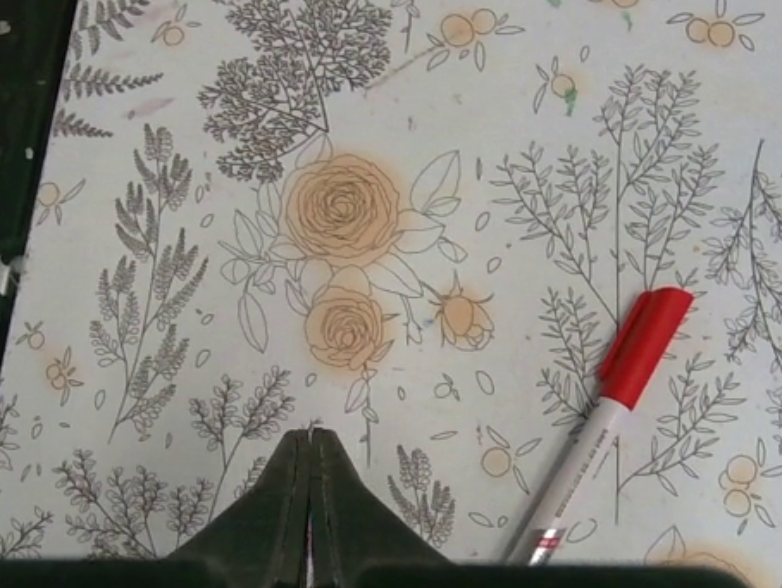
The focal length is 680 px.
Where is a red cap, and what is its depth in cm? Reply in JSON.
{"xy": [655, 318], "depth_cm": 21.0}
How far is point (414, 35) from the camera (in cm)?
23.9
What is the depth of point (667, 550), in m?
0.209
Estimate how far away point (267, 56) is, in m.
0.240
